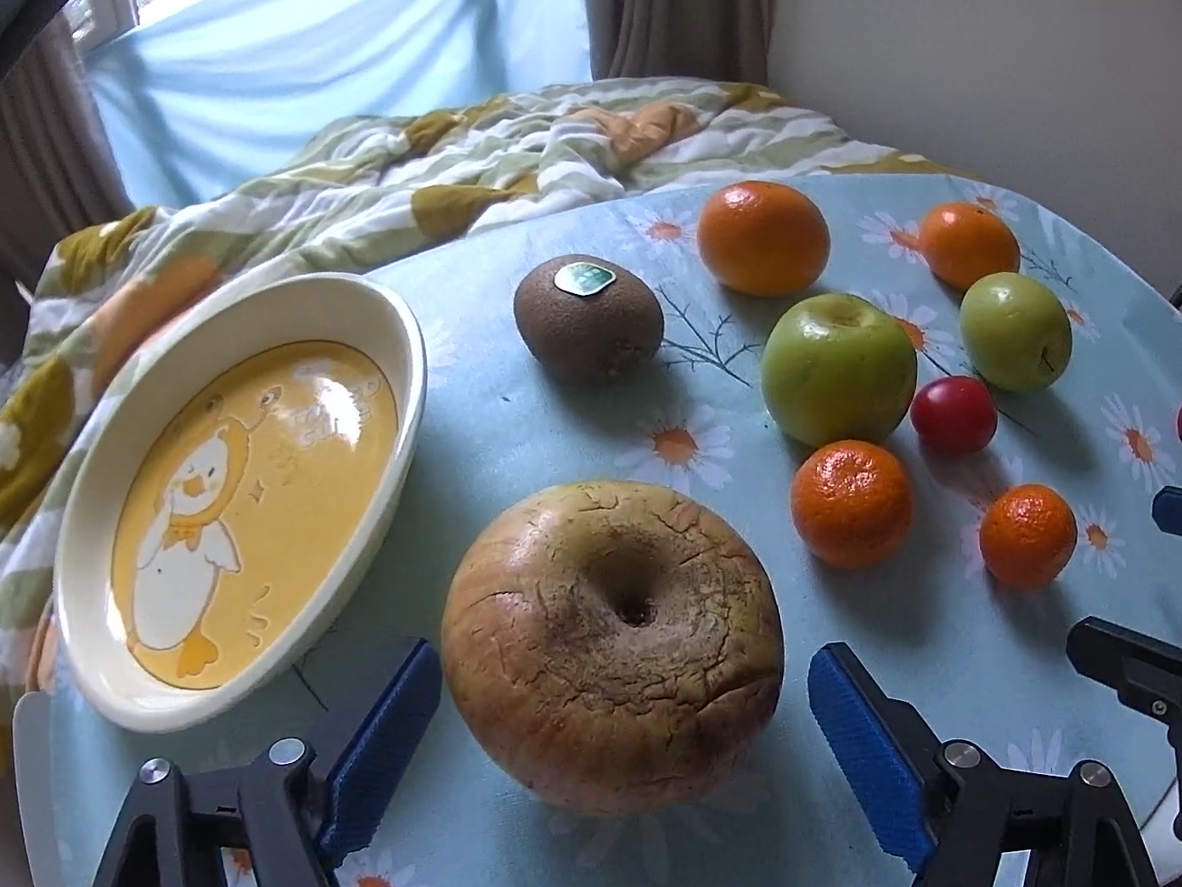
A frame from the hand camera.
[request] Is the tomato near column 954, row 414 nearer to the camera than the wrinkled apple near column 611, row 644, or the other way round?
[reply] The wrinkled apple
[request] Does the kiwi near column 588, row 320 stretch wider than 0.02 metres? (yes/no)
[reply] Yes
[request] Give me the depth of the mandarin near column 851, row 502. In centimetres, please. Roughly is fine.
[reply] 13 centimetres
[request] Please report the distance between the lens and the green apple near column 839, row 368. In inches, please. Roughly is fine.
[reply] 6 inches
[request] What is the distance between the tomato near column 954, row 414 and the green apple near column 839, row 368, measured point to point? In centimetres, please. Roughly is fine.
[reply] 6 centimetres
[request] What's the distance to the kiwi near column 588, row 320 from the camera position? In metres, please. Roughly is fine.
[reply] 0.17 metres
